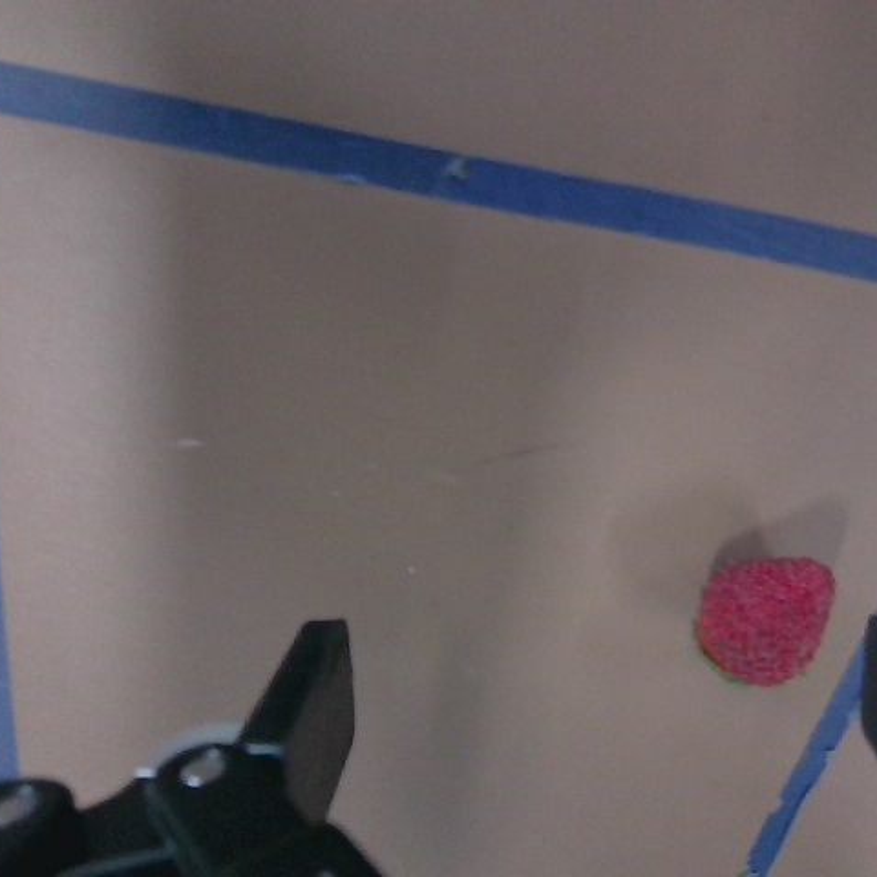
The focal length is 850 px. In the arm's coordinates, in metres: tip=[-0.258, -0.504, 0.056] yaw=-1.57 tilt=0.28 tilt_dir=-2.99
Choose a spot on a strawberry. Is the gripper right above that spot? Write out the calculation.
Strawberry: at (766, 607)
Spot straight below the gripper: (583, 485)
Offset right in the picture ≈ 0.042 m
Offset up in the picture ≈ -0.022 m
Picture right, in the arm's axes = (cos(yaw), sin(yaw)) = (cos(-1.57), sin(-1.57)) = (0.001, -1.000)
Picture up, in the arm's axes = (-sin(yaw), cos(yaw)) = (1.000, 0.001)
Move = offset right * picture right + offset up * picture up = 0.042 * (0.001, -1.000) + (-0.022) * (1.000, 0.001) = (-0.022, -0.042) m
New position = tip + move = (-0.258, -0.504) + (-0.022, -0.042) = (-0.280, -0.546) m
Length of the move = sqrt((-0.022)^2 + (-0.042)^2) = 0.047 m
Lined up (within 0.02 m)? 0.047 >= 0.02, so no
